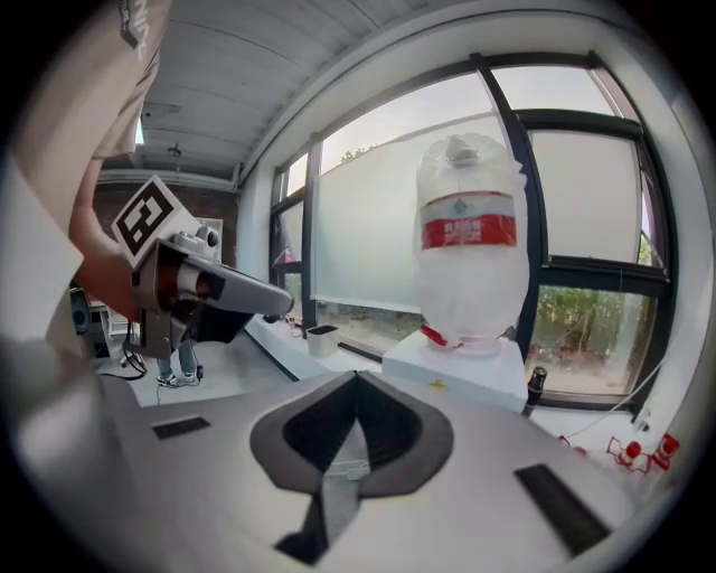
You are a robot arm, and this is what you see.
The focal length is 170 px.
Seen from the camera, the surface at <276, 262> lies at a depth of 214 centimeters.
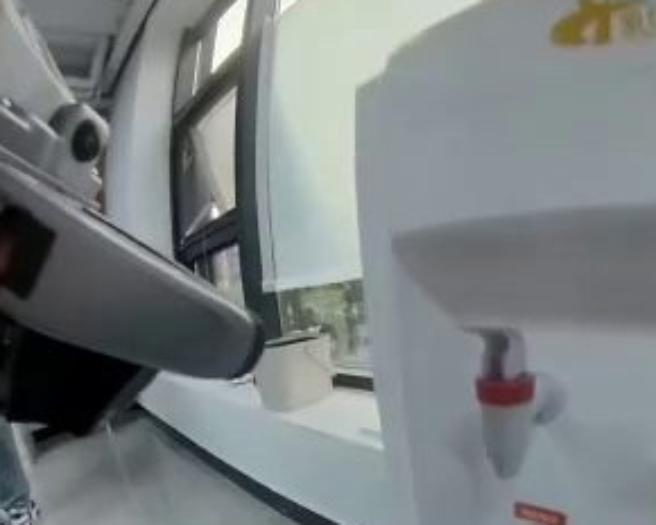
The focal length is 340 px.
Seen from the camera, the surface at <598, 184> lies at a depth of 10 centimeters.
